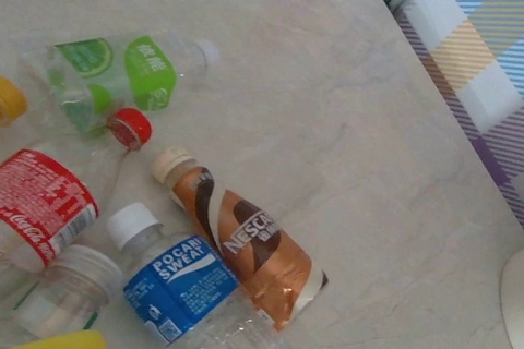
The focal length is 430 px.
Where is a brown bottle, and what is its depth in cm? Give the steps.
Pixel: (277, 274)
Opposite edges: (164, 150), (305, 306)
Span in pixels = √((305 - 164)² + (306 - 150)²) = 210 px
True span ≈ 16.1 cm
Depth = focal length · true span / span in pixels = 430 · 16.1 / 210 = 33.0 cm
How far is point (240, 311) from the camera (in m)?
0.271
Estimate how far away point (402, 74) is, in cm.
64.3
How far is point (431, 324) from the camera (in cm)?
43.8
